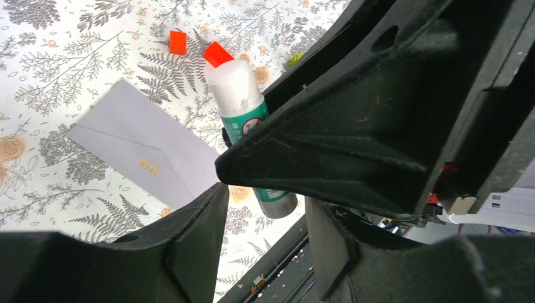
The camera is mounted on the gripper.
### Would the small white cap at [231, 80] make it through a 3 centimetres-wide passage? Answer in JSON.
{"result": true}

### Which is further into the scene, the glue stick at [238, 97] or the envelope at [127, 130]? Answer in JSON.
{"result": "envelope"}

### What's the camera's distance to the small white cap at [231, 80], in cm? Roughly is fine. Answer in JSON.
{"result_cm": 10}

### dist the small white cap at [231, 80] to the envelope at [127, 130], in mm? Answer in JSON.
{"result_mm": 355}

